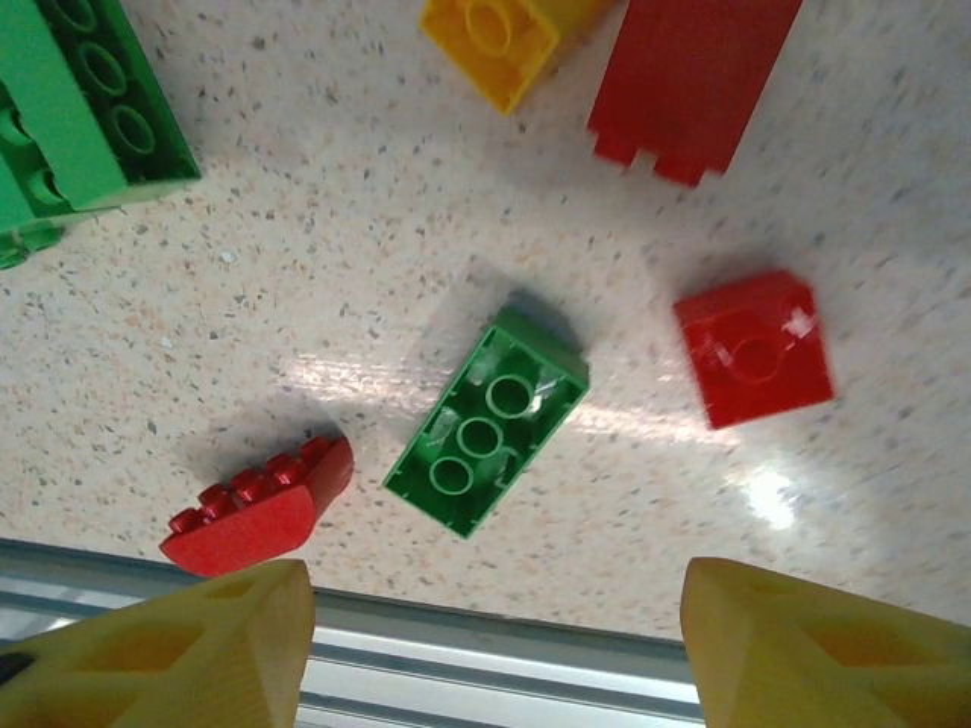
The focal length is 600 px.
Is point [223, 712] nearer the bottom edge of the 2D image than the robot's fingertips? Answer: yes
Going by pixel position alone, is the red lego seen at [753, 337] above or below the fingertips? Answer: above
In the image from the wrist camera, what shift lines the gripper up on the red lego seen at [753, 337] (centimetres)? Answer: right by 6.4 / up by 1.5
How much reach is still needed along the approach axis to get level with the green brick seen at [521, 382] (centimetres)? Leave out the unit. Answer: 8.3
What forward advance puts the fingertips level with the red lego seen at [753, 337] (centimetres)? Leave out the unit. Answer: 6.7
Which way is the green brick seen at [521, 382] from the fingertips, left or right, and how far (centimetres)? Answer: right by 0.8
